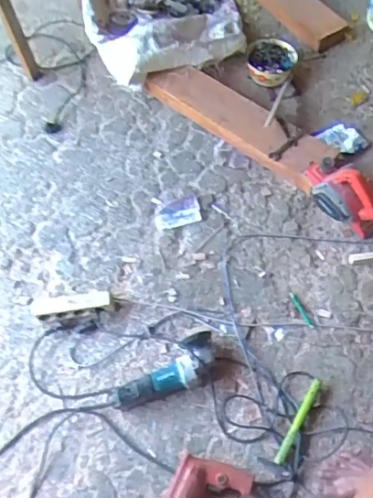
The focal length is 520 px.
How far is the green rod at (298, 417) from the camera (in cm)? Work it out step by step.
Opposite edges: (319, 380), (277, 464)
Actual size ≈ 22.6 cm
Apparent size = √((319 − 277)² + (464 − 380)²) = 94 px
Distance from the camera = focal length × actual size ÷ apparent size = 520 × 22.6 ÷ 94 = 125.0 cm
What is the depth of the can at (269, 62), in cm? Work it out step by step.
Opposite edges: (246, 61), (298, 61)
Actual size ≈ 18.6 cm
Apparent size = 298 − 246 = 52 px
Distance from the camera = focal length × actual size ÷ apparent size = 520 × 18.6 ÷ 52 = 186.0 cm
